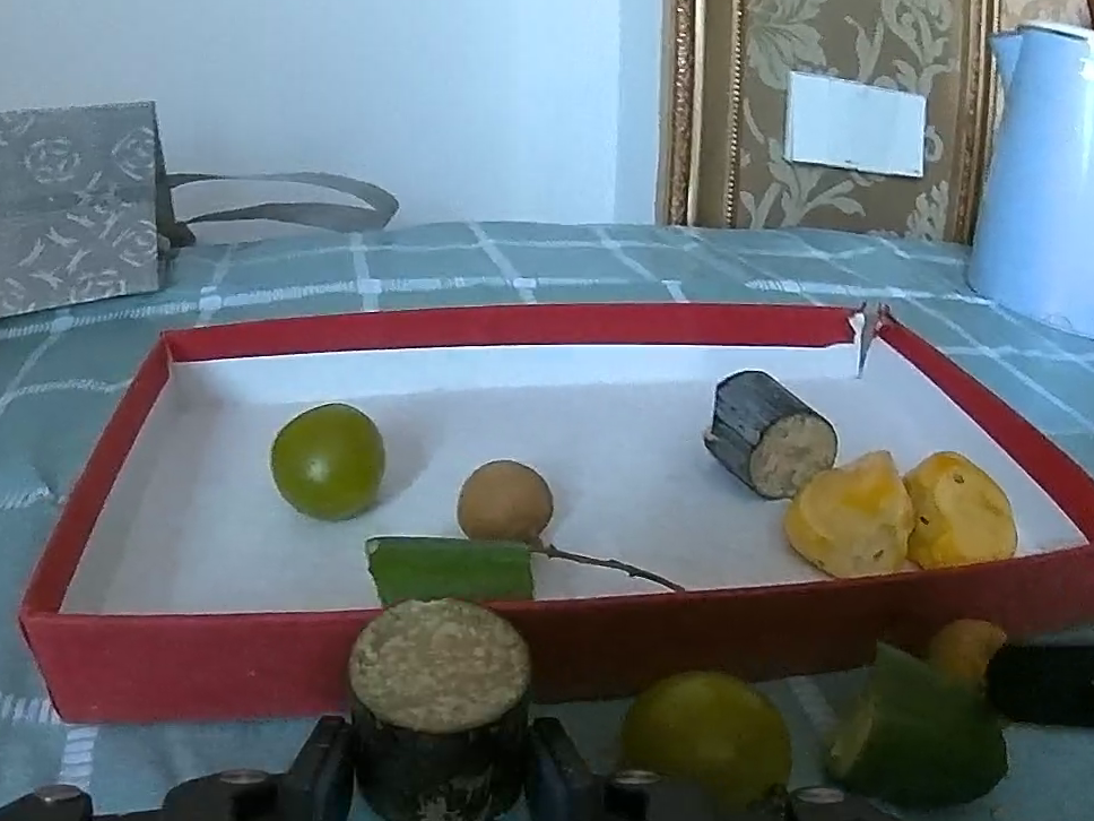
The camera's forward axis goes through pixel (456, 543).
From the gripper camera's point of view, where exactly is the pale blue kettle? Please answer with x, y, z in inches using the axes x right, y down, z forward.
18.2, -8.2, 18.5
